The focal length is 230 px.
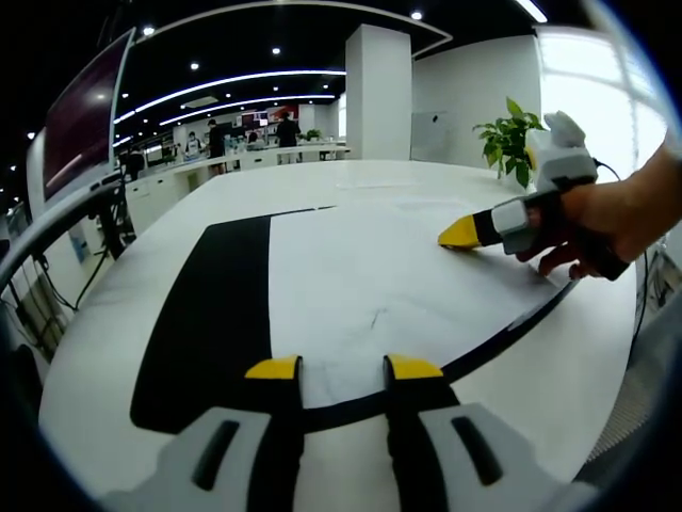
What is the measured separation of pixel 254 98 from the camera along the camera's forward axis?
494.3 centimetres

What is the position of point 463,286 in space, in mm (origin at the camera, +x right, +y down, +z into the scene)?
(101, 26, 170)

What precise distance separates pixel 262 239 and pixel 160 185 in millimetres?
2398

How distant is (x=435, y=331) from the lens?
134 mm

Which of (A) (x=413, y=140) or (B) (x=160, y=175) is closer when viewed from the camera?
(B) (x=160, y=175)

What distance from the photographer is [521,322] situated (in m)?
0.135

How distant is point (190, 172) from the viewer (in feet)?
7.134

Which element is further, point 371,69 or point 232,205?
point 371,69

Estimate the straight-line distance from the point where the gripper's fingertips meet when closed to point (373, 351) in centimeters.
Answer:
1.8

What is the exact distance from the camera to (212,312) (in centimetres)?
15.6

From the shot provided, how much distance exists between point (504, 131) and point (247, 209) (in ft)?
3.084

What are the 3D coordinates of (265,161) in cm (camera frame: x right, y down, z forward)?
(-79.2, -95.6, 204.6)

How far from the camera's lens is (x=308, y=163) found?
937 mm

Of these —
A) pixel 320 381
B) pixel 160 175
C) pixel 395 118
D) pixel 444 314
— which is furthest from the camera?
pixel 395 118

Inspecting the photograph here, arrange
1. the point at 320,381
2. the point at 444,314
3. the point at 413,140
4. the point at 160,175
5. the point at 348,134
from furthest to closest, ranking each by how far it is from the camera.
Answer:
the point at 413,140 → the point at 348,134 → the point at 160,175 → the point at 444,314 → the point at 320,381

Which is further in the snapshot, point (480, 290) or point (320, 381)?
point (480, 290)

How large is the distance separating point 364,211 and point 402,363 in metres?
0.259

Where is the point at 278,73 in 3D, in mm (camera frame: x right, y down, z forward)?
(-1410, -3948, 3509)

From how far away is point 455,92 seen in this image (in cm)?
232.3

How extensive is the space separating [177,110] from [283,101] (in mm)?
3296

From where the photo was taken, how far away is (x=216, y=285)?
0.187 m

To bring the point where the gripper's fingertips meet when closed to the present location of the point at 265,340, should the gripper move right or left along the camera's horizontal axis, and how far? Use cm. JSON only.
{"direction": "left", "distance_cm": 5.6}

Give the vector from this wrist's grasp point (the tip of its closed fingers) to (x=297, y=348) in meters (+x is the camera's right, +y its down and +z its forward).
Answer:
(-0.032, -0.001, 0.015)

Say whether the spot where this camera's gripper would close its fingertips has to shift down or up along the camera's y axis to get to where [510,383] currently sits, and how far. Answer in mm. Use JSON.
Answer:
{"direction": "down", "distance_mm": 22}

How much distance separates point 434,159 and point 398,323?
362.3 cm

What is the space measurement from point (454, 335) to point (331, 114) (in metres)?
7.302

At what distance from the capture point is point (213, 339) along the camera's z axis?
0.434 ft
